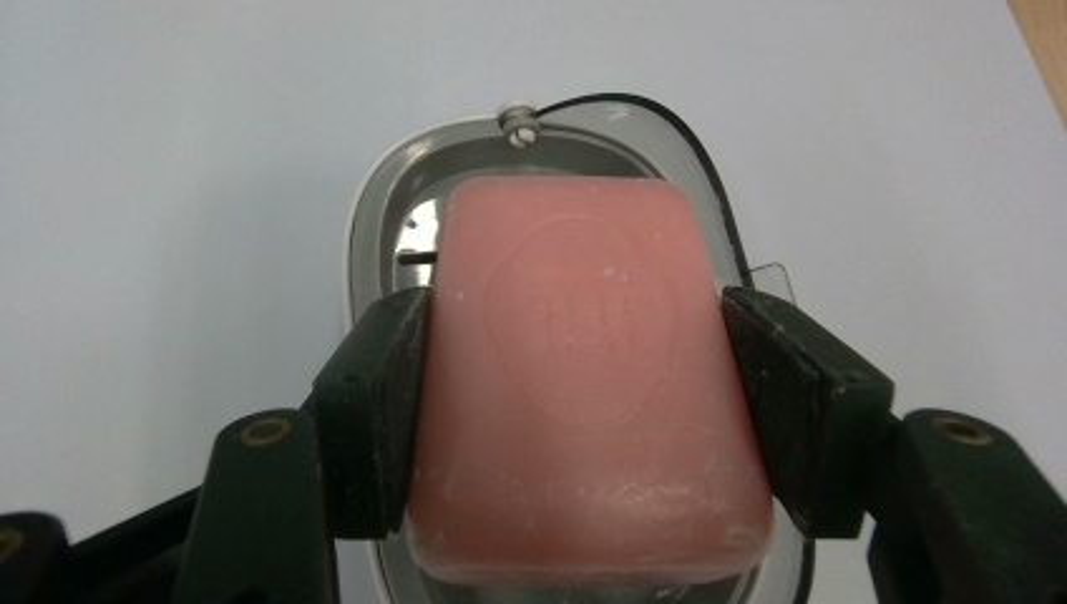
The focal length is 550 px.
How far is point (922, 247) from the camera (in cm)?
18.8
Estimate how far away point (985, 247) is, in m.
0.190
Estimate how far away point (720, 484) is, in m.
0.078
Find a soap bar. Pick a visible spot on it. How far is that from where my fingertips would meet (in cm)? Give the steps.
Where the fingertips would meet: pixel (575, 333), depth ≈ 11.2 cm
Soap bar: pixel (590, 481), depth ≈ 7.7 cm
Ahead = object depth − fingertip depth = 7.7 − 11.2 = -3.5 cm
Right of the fingertips ≈ -0.1 cm
Down from the fingertips ≈ 1.9 cm
Straight-line distance = √(ahead² + right² + down²) = √((-3.5)² + (-0.1)² + 1.9²) = 4.0 cm
